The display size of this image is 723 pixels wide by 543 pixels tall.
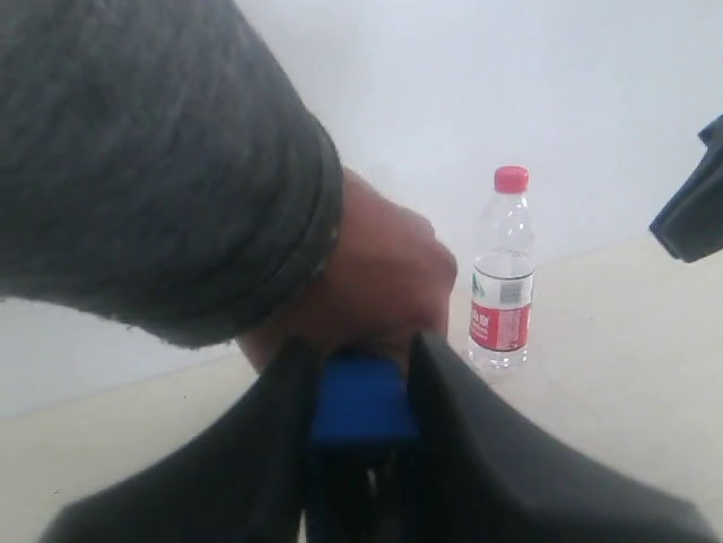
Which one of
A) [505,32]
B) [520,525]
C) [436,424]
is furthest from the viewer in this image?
[505,32]

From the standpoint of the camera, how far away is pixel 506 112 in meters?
0.718

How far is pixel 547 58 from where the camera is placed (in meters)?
0.708

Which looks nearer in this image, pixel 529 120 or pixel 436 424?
pixel 436 424

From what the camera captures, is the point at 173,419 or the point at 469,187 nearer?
the point at 173,419

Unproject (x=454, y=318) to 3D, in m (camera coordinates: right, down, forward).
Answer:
(0.130, 0.098, 0.756)

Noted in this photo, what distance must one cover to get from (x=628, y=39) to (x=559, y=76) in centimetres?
11.6

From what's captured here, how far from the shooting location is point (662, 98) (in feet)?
2.703

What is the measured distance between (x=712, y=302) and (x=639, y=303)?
9.8 centimetres

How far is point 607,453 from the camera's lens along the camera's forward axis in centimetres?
53.8

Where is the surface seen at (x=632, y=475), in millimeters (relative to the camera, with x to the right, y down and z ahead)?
(249, 209, 513)

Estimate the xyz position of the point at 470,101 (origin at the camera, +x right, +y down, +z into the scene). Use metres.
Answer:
(0.137, -0.179, 0.688)

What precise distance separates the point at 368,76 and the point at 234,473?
1.958 ft

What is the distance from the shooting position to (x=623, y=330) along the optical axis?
2.368 ft

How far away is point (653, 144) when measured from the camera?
2.814ft

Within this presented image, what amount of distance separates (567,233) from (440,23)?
15.93 inches

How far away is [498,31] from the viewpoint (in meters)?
0.663

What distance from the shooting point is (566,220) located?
2.789ft

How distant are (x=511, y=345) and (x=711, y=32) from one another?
565 mm

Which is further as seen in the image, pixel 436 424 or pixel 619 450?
pixel 619 450

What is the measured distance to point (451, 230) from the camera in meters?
0.761

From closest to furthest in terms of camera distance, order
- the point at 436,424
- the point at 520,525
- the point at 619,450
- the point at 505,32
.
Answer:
the point at 520,525 < the point at 436,424 < the point at 619,450 < the point at 505,32

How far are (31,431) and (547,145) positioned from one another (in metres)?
0.712
